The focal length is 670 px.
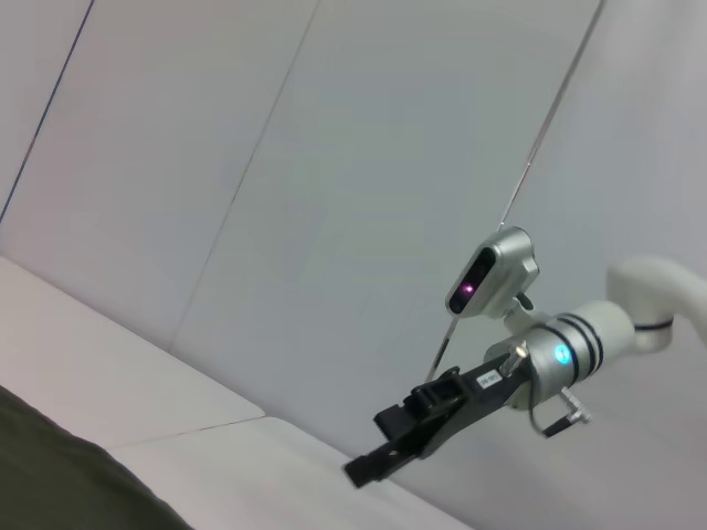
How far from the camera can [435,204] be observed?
0.871m

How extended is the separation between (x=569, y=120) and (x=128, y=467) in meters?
0.629

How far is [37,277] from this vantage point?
3.434 feet

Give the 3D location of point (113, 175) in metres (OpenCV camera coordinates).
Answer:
(-0.354, -0.142, 1.031)

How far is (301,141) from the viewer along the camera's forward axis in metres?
0.939

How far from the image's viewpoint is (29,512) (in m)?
0.460

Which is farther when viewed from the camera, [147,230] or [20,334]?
[147,230]

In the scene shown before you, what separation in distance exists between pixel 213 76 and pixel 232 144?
108mm

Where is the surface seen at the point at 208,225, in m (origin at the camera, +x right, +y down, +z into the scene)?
(-0.199, -0.062, 0.974)

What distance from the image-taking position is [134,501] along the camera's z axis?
51.1 centimetres

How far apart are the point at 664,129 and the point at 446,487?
0.500 metres

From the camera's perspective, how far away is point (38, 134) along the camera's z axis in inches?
42.07

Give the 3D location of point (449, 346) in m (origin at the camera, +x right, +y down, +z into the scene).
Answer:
(0.130, 0.098, 0.849)

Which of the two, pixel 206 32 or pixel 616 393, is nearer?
pixel 616 393

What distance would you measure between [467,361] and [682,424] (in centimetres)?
24.4

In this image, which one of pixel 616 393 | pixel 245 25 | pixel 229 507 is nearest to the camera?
pixel 229 507

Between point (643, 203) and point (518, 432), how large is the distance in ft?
1.009

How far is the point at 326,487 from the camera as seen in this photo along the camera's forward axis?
0.732 meters

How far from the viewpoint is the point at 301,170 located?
93.6cm

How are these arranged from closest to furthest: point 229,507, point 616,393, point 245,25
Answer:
point 229,507 → point 616,393 → point 245,25

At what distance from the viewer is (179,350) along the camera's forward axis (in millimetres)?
970

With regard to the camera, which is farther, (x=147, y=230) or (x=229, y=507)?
(x=147, y=230)

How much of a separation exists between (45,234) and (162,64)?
0.321 m
